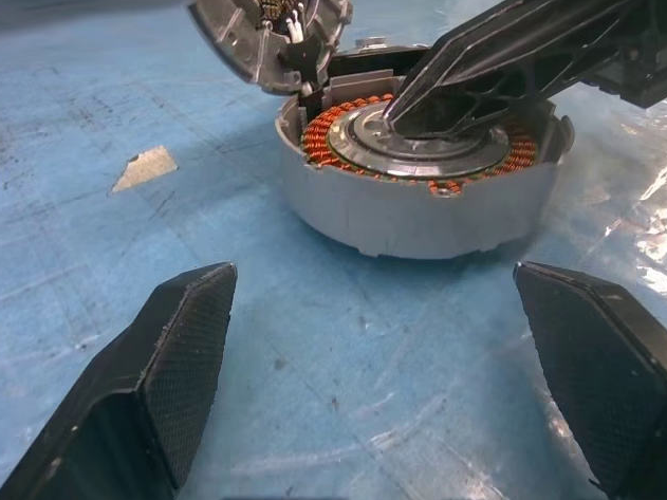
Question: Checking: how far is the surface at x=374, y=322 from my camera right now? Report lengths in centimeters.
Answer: Roughly 11cm.

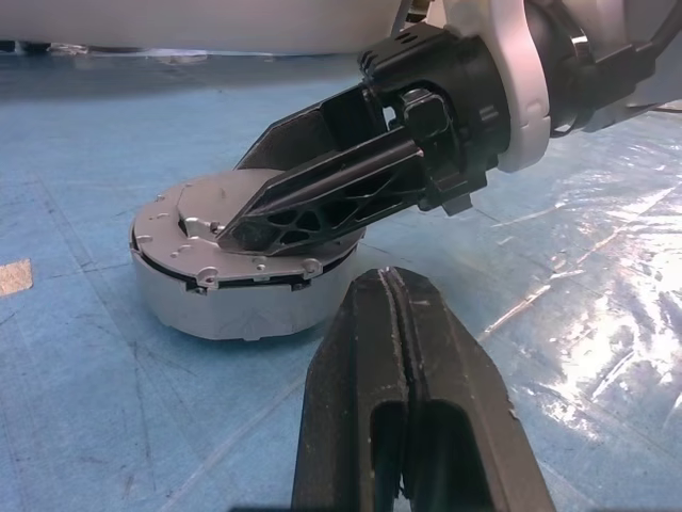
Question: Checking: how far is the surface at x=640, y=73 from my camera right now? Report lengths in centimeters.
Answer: Roughly 13cm.

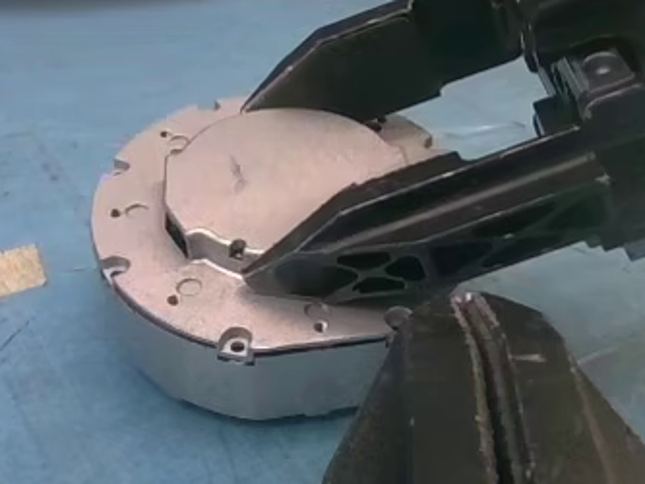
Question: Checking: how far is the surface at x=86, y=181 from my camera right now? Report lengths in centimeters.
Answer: Roughly 28cm.

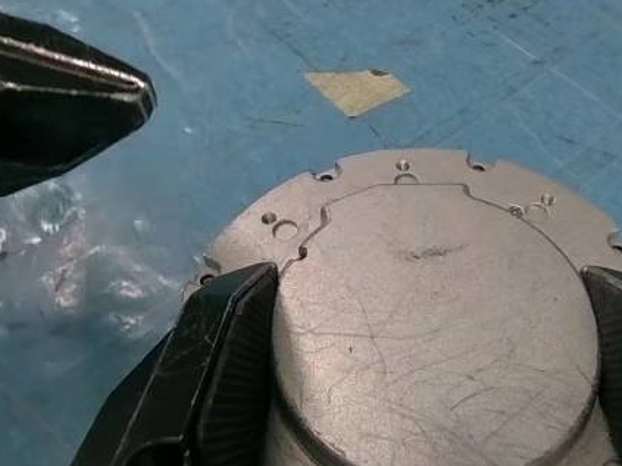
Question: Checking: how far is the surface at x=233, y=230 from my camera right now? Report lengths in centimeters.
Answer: Roughly 12cm.

